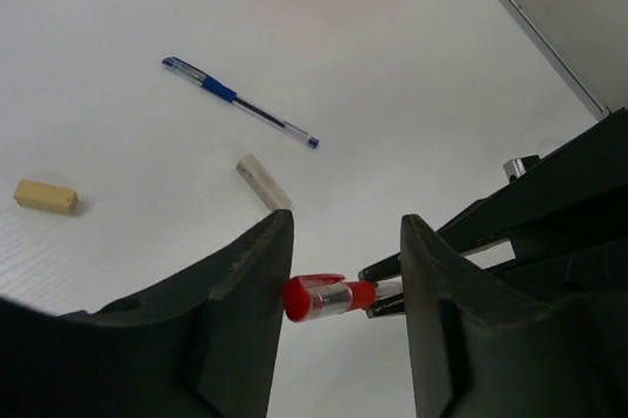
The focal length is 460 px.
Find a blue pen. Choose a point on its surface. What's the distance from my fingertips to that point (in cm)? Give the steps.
Where the fingertips would meet: at (344, 221), depth ≈ 14.9 cm
Blue pen: at (192, 74), depth ≈ 38.8 cm
Forward = object depth − fingertip depth = 38.8 − 14.9 = 23.9 cm
Right of the fingertips ≈ -14.0 cm
Down from the fingertips ≈ -9.8 cm
Total distance = √(forward² + right² + down²) = √(23.9² + (-14.0)² + (-9.8)²) = 29.4 cm
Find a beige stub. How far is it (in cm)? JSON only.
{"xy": [41, 196], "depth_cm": 29.3}
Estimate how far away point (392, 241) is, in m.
0.422
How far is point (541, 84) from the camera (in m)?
0.617
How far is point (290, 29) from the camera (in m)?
0.461
